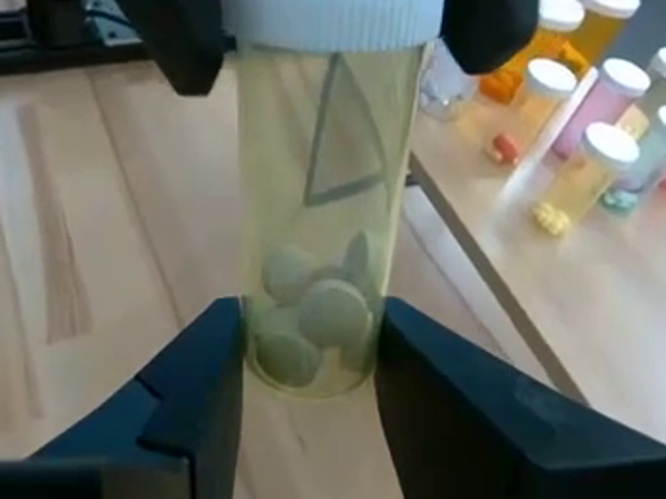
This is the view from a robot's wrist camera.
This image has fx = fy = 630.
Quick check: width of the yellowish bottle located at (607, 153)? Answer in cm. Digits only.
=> 2.4
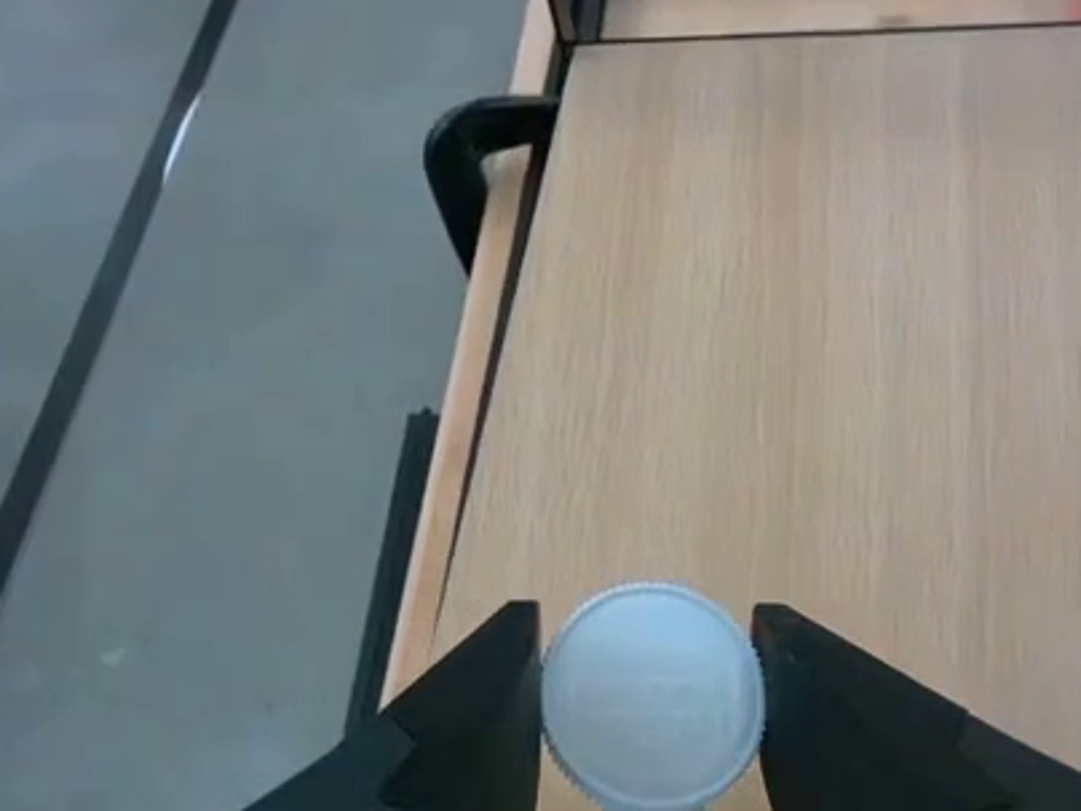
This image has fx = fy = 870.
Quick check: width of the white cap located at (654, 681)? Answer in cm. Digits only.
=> 2.5
